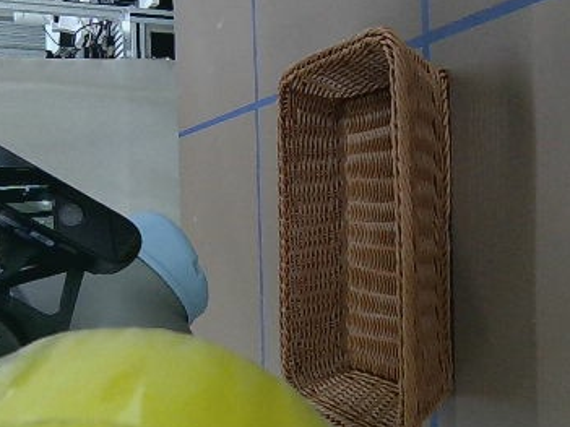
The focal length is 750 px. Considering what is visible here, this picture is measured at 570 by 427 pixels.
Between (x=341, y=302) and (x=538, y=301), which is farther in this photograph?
(x=341, y=302)

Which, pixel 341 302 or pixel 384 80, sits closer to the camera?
pixel 384 80

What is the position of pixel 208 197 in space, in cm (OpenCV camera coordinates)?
(-12.6, -2.7, 123.4)

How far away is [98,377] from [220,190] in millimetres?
1073

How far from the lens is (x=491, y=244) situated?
0.579 metres

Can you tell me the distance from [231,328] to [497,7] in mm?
710

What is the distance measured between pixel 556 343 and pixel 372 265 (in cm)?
22.2

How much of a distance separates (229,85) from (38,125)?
0.688m

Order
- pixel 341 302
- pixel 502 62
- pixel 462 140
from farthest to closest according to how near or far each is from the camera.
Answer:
pixel 341 302 > pixel 462 140 > pixel 502 62

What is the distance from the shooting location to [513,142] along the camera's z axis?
55.4 centimetres

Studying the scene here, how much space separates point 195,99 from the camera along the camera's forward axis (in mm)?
1288

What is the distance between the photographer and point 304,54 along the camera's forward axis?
0.878m

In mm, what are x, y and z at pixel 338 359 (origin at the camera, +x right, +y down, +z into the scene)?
(55, 150, 765)

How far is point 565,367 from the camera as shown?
0.510m

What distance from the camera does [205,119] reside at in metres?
1.241

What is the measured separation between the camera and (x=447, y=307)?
0.623 metres

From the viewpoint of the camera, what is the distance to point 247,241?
3.511 ft

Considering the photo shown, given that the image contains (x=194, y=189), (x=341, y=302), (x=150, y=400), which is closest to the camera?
(x=150, y=400)

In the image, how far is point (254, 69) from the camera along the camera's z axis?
1028mm

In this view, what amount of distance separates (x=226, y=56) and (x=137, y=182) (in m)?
0.625

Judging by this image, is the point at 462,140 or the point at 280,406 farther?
the point at 462,140

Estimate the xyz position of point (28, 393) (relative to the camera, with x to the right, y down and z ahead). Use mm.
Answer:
(-37, 26, 108)

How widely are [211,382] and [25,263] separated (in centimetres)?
20.7
